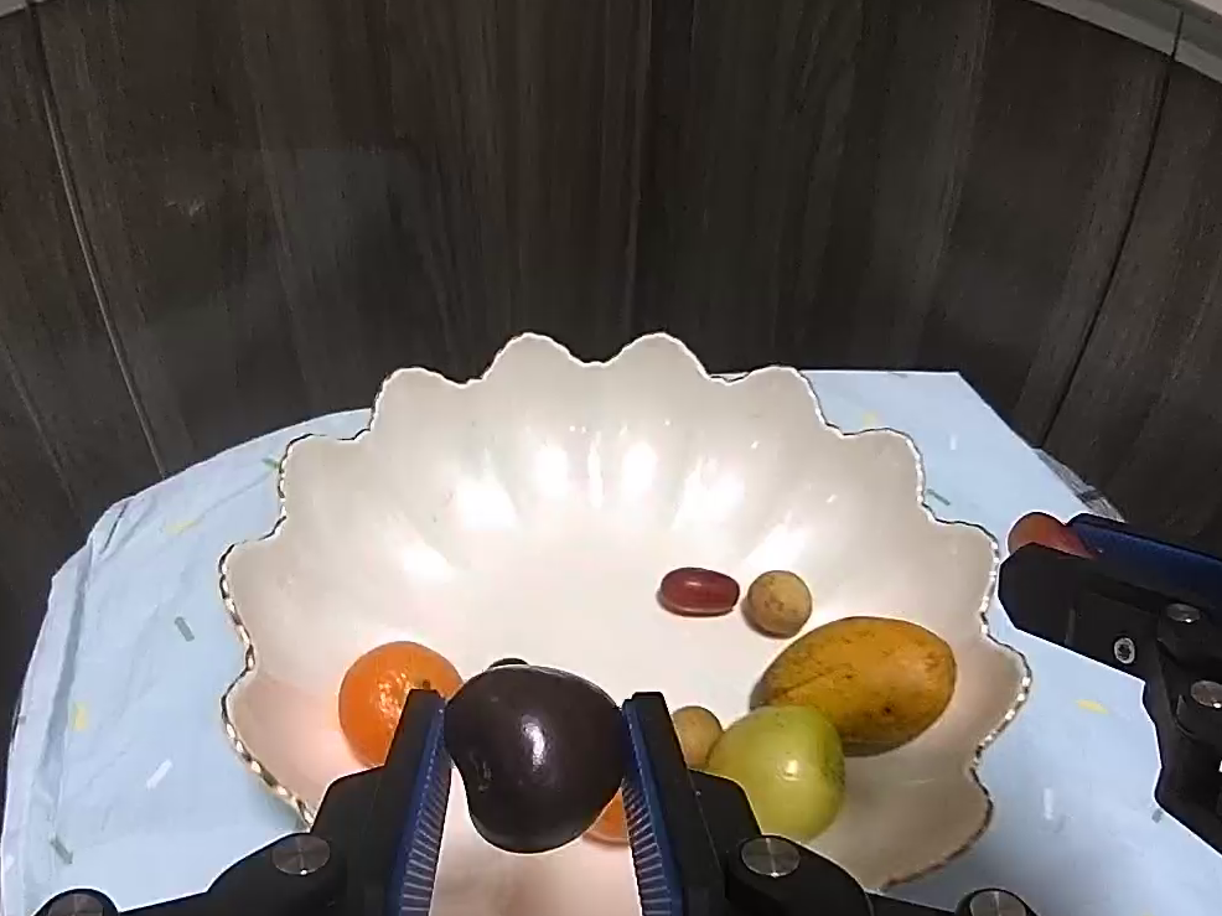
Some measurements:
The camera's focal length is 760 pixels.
<question>If x-coordinates increased from the right edge toward the left edge, would the mango have a higher x-coordinate than the dark purple plum? Answer in JSON.</question>
<answer>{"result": "no"}</answer>
<question>After turning the printed photo 360 degrees, which side of the dark purple plum is the green apple on, left or right? Answer in JSON.</question>
<answer>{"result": "right"}</answer>
<question>To bring the camera into contact with one of the dark purple plum or the green apple, which needs more travel? Answer in JSON.</question>
<answer>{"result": "the green apple"}</answer>
<question>Suppose the wrist-camera picture is spun 180 degrees. Of the small tan fruit at pixel (780, 603) or the green apple, which ends up closer to the image's bottom? Answer in JSON.</question>
<answer>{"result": "the small tan fruit"}</answer>
